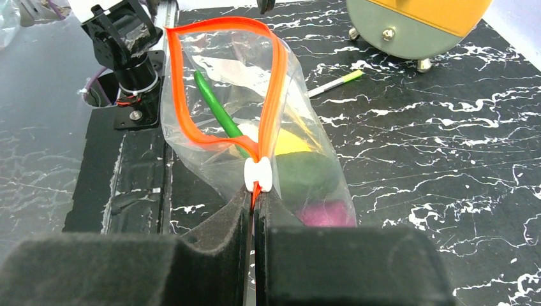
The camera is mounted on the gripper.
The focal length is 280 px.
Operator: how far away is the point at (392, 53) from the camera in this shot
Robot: 0.519 m.
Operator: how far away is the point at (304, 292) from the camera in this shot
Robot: 0.030 m.
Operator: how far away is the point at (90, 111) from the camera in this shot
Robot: 0.460 m.
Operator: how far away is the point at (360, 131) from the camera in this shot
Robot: 0.441 m.
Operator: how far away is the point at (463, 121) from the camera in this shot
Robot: 0.456 m.
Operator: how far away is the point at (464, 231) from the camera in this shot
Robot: 0.350 m.
